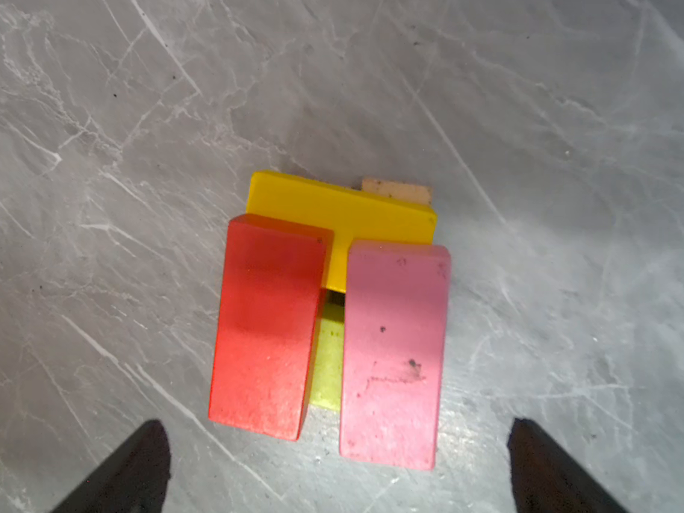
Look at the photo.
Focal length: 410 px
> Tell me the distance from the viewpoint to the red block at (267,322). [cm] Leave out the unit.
12.3
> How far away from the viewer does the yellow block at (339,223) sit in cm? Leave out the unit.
12.7
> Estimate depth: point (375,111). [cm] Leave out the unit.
14.7
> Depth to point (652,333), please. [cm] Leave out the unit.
15.2
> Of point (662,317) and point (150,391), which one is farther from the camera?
point (150,391)
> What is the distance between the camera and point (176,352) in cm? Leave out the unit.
18.2
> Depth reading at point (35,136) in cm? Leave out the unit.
16.8
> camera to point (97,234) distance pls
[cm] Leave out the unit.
17.5
